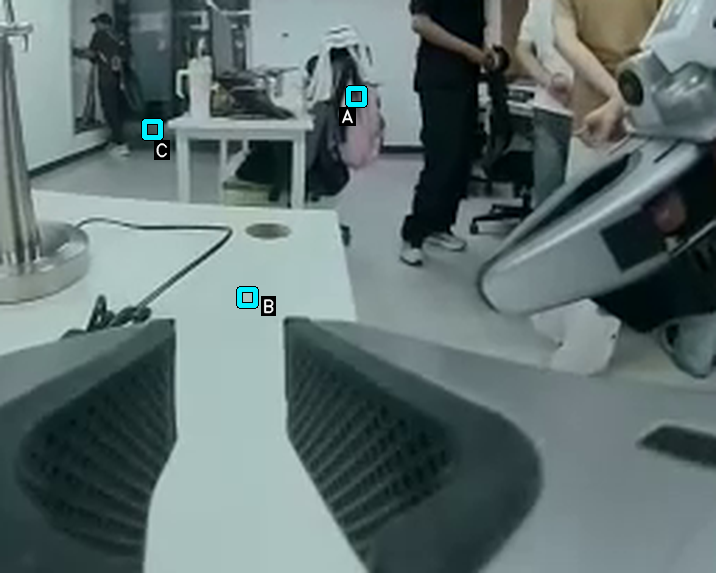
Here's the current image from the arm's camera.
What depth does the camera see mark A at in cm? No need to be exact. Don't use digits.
one hundred ninety-two centimetres
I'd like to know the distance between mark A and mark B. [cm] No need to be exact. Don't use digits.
one hundred seventy-eight centimetres
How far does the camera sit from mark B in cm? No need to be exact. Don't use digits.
thirty-nine centimetres
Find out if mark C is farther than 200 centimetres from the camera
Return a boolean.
true
